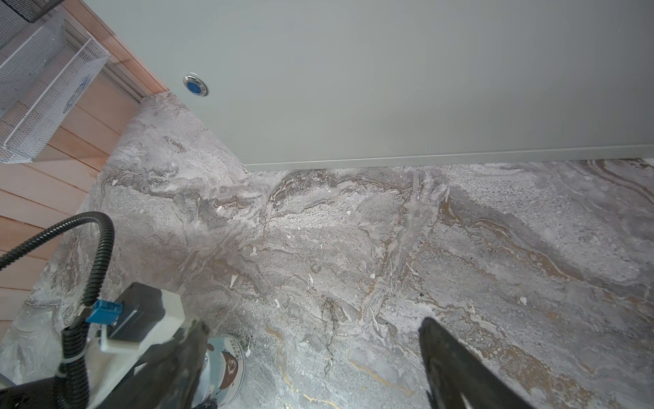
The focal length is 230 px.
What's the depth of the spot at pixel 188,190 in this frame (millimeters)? 469 millimeters
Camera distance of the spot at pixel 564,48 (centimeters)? 16.7 centimeters
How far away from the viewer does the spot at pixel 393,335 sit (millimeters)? 245 millimeters
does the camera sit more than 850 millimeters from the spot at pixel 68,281 No
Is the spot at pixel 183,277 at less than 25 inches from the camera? Yes
